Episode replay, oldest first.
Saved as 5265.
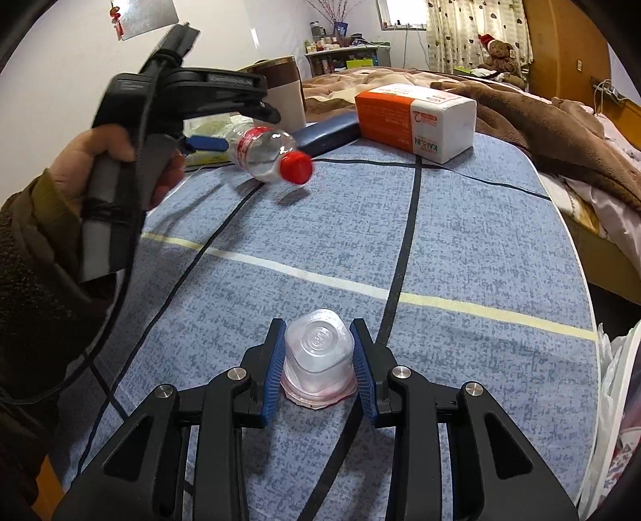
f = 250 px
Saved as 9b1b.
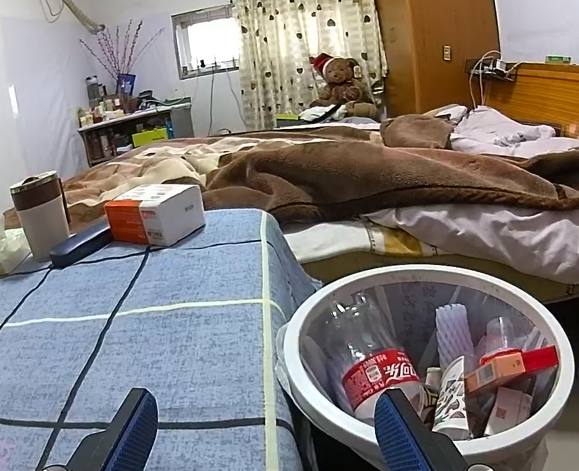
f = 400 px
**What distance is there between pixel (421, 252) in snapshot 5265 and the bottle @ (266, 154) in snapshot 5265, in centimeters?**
16.8 centimetres

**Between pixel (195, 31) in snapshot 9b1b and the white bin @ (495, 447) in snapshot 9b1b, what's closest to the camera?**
the white bin @ (495, 447) in snapshot 9b1b

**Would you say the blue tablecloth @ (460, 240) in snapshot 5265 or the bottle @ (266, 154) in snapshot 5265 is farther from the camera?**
the bottle

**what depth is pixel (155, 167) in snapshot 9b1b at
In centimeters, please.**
104.5 centimetres

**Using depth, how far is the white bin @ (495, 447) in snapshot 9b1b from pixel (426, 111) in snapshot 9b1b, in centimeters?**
208.5 centimetres

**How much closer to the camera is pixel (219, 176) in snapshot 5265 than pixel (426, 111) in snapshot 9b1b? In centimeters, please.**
169.9 centimetres

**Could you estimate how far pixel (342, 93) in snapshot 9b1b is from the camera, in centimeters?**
257.6 centimetres

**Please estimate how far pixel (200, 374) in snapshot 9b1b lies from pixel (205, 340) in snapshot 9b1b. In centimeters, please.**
4.4 centimetres

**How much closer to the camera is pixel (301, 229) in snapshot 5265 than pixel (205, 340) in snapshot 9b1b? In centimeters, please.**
12.9 centimetres

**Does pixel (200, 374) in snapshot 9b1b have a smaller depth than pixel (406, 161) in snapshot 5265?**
no

